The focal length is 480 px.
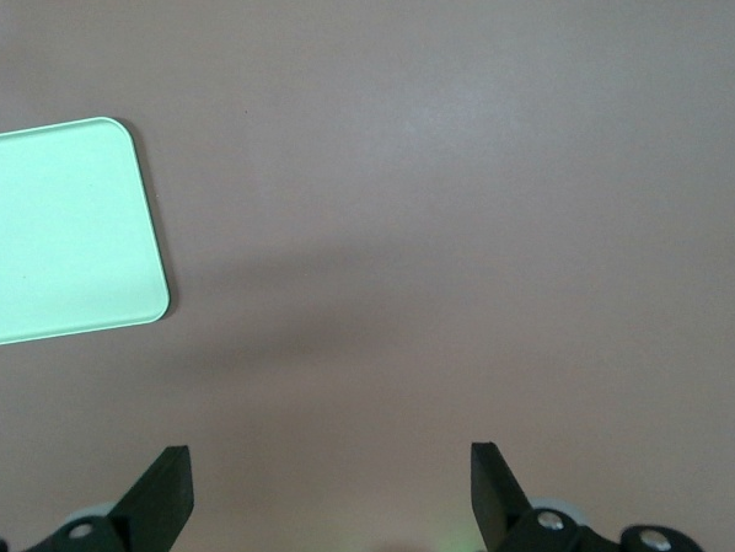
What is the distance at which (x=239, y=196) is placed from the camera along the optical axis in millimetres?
602

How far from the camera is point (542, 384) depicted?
64.6 centimetres

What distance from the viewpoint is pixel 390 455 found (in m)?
0.670

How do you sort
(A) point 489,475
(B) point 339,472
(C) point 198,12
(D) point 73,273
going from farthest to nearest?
(B) point 339,472 > (D) point 73,273 > (C) point 198,12 > (A) point 489,475

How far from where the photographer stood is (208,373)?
0.650 metres

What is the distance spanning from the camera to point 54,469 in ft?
2.236

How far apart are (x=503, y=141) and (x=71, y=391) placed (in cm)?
67.1

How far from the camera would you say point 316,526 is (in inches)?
27.31

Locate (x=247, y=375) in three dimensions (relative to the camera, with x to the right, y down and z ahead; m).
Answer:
(-0.164, 0.137, 0.649)

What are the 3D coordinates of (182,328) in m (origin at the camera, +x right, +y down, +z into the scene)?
(-0.250, 0.071, 0.638)

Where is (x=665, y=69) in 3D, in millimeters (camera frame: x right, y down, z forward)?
(355, -246, 565)

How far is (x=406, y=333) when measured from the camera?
0.635m

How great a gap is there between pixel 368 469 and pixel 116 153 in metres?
0.539

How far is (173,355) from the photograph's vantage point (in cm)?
64.5

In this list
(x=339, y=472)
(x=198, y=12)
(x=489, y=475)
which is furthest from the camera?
(x=339, y=472)

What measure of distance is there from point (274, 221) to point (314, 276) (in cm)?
8.6

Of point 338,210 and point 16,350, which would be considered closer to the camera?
point 338,210

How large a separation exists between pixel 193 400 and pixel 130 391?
89 millimetres

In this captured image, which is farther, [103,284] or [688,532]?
[688,532]

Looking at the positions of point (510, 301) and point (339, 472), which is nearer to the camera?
point (510, 301)

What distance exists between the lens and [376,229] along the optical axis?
0.608 m

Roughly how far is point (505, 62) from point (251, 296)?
43.0 cm

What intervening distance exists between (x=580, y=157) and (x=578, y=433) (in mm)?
373
